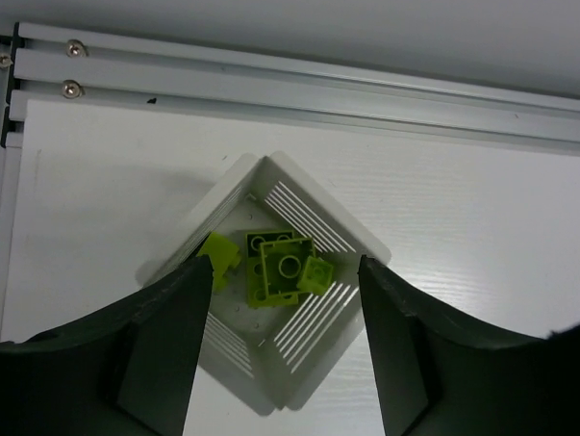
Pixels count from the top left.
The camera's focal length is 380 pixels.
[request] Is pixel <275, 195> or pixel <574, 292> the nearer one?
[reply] pixel <275, 195>
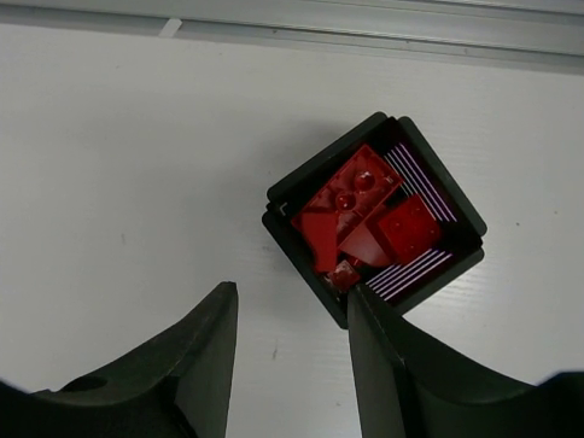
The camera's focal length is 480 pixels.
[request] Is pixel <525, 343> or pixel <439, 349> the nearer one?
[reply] pixel <439, 349>
